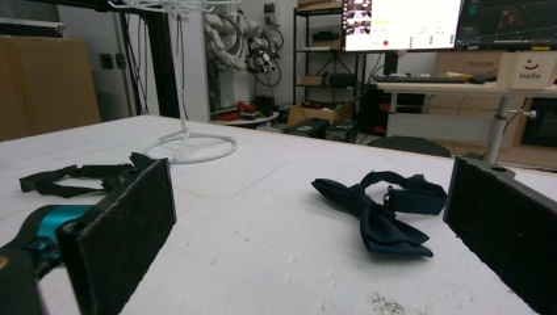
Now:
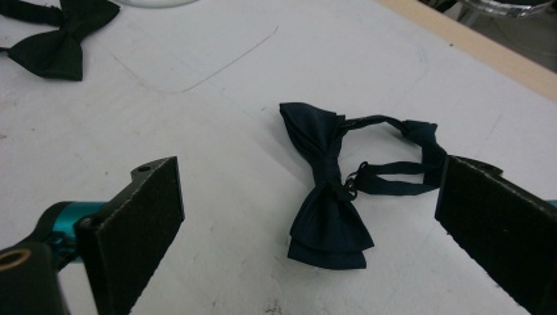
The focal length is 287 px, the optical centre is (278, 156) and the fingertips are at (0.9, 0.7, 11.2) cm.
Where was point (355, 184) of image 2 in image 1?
[390, 204]
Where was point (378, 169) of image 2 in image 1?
[402, 193]
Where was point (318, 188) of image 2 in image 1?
[366, 211]
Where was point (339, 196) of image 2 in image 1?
[384, 209]
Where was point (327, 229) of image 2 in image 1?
[388, 230]
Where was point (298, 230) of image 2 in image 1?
[367, 234]
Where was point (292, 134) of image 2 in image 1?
[327, 194]
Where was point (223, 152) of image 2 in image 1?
[280, 218]
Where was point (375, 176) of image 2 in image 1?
[402, 197]
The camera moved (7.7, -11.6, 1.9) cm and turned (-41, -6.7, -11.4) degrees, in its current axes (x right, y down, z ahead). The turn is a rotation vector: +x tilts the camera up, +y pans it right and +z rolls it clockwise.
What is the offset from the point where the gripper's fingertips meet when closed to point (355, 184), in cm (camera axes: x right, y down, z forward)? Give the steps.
In image 1: (390, 204)
Lens distortion: small
Without the rotation = (390, 204) rotated by (41, 6.7, 11.4) degrees = (458, 10)
Disparity in y = 10 - 184 = -174 px
Pixels from centre = 10 - 156 = -146 px
Depth = (focal length × move down - pixels from centre × move ahead) / disparity = (287 × (-11.6) - (-146) × 1.9) / (-174) = (-3329.2 - (-277.4)) / (-174) = -3051.8 / (-174) = 17.5 cm
Right of the camera = (x - centre x) × depth / focal length = (355 - 278) × 17.5 / 287 = 4.7 cm
Down from the camera = (y - centre y) × depth / focal length = (184 - 156) × 17.5 / 287 = 1.7 cm
From the fingertips = (right, down, depth) - fingertips = (4.7, 1.7, 17.5) - (0.9, 0.7, 11.2) = (3.8, 1.0, 6.3) cm
Is that point where the fingertips would close? no
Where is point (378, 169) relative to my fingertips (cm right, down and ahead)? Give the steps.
In image 1: (402, 193)
Lens distortion: small
Without the rotation = (402, 193) rotated by (41, 6.7, 11.4) degrees = (480, -1)
Disparity in y = -1 - 169 = -170 px
Pixels from centre = -1 - 156 = -157 px
Depth = (focal length × move down - pixels from centre × move ahead) / disparity = (287 × (-11.6) - (-157) × 1.9) / (-170) = (-3329.2 - (-298.3)) / (-170) = -3030.9 / (-170) = 17.8 cm
Right of the camera = (x - centre x) × depth / focal length = (378 - 278) × 17.8 / 287 = 6.2 cm
Down from the camera = (y - centre y) × depth / focal length = (169 - 156) × 17.8 / 287 = 0.8 cm
From the fingertips = (right, down, depth) - fingertips = (6.2, 0.8, 17.8) - (0.9, 0.7, 11.2) = (5.3, 0.1, 6.6) cm
Is that point where the fingertips would close? no
